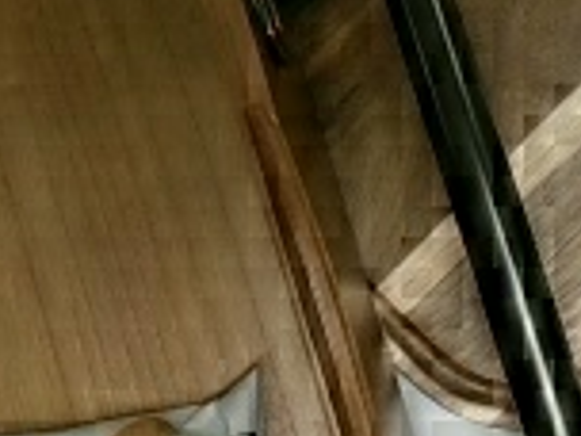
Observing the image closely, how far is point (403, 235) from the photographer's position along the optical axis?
43.6cm

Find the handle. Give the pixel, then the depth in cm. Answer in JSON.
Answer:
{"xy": [483, 204], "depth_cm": 36.2}

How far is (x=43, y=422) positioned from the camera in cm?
44.0

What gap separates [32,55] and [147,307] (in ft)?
0.342

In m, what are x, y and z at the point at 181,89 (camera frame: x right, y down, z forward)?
(-0.040, -0.047, 0.435)

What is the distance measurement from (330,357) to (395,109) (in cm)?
12.1

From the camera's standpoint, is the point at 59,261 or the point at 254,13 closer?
the point at 254,13

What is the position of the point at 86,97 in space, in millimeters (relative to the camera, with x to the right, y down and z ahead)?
(-76, -45, 442)

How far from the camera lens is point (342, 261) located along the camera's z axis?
1.267ft

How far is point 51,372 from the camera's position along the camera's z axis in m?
0.440

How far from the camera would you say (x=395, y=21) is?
14.66 inches

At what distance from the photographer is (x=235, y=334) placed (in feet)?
1.405

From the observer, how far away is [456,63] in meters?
0.365

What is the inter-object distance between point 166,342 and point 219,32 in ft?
0.434

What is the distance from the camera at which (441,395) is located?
431mm

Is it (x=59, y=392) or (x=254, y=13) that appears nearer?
(x=254, y=13)

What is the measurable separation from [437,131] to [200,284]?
113mm
